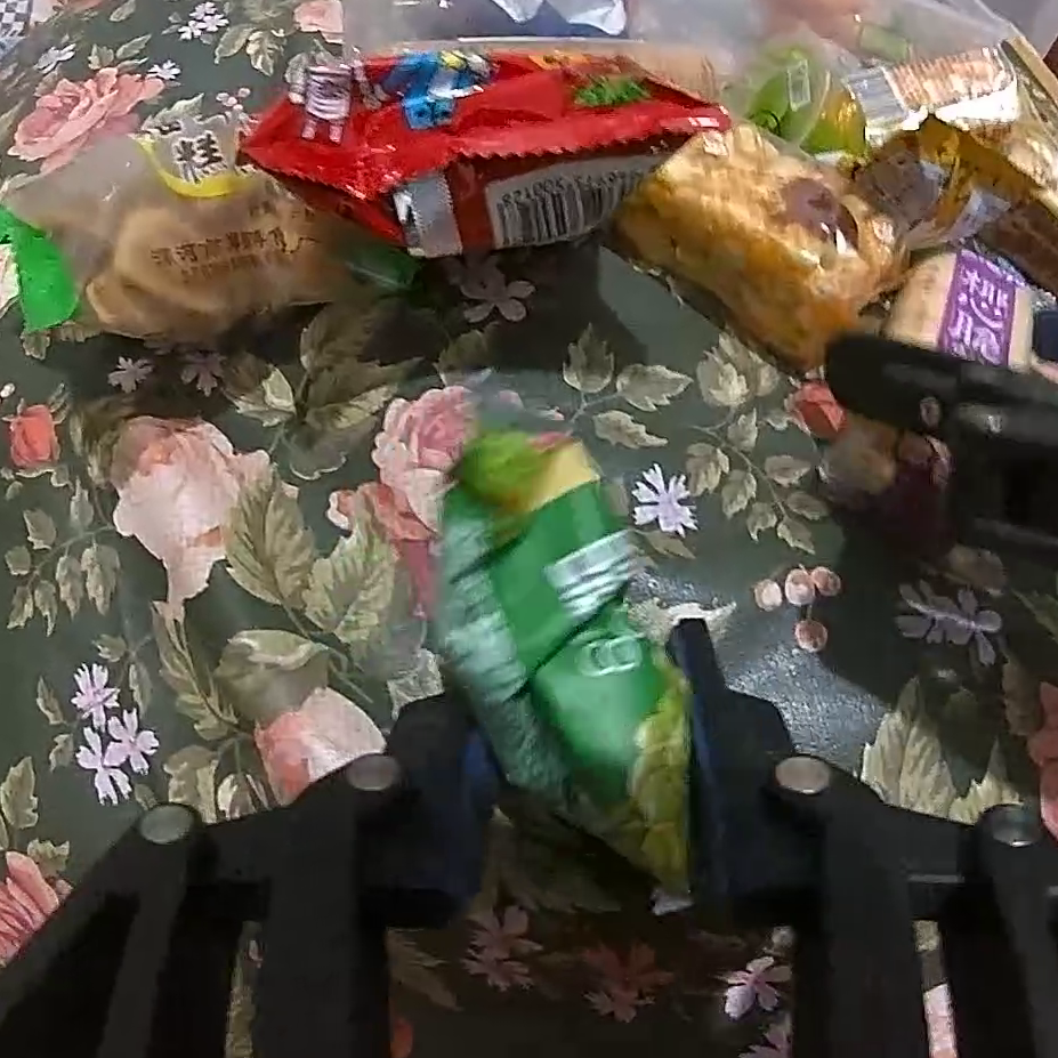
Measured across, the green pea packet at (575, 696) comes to 2.6 cm.
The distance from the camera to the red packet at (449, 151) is 11.3 cm.
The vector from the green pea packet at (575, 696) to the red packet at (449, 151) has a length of 9.2 cm.
